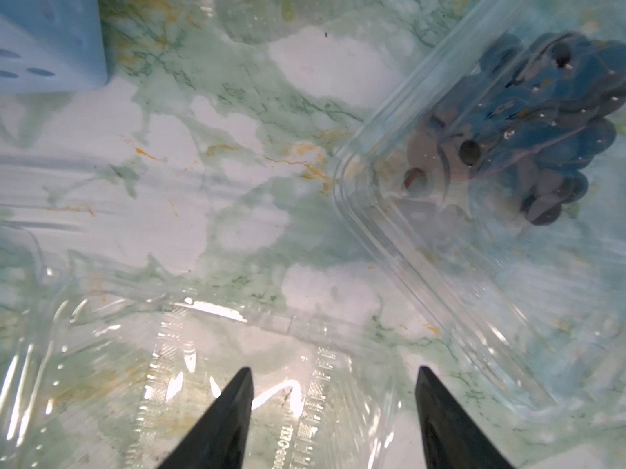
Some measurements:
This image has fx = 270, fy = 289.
Query: How far is the surface at [87, 434] from where the picture was taken (centimetres)? Round it.
Result: 16 cm
Query: How much distance separates the camera from the boxed dark grapes located at [548, 127] (centimetres)? Round it.
Result: 12 cm
Query: Camera-to-surface at [371, 301] range (centimetres)? Round it.
Result: 16 cm
